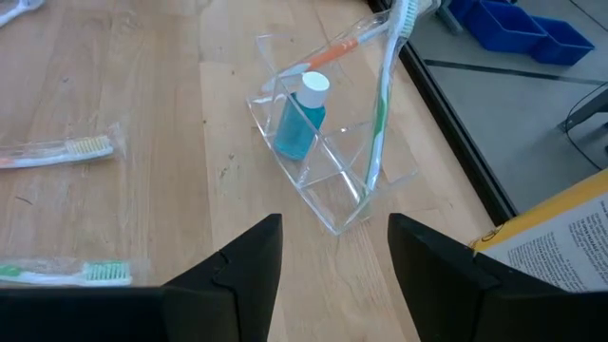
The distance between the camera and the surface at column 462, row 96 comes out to 84.3 inches.
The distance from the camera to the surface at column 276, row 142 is 12.1 inches.
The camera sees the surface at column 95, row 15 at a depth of 13.9 inches.
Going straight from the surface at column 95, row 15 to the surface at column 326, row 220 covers 14.0 inches.
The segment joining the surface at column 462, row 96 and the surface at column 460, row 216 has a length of 83.4 inches.
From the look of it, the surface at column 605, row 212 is 6.4 inches from the camera.
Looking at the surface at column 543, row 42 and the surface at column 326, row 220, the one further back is the surface at column 543, row 42.
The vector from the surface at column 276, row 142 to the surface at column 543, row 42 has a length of 135.7 inches.
